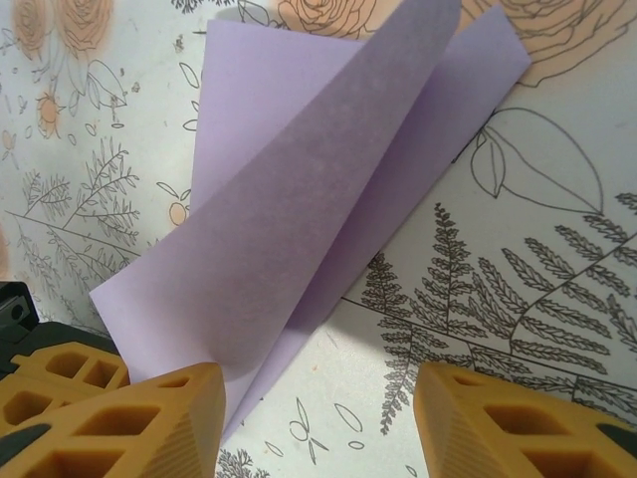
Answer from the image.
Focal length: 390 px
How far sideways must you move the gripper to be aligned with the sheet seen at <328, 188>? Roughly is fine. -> Right by 1 mm
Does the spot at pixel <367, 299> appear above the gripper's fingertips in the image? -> Yes
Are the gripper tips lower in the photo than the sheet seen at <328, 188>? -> Yes
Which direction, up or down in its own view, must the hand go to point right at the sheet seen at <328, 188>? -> Up
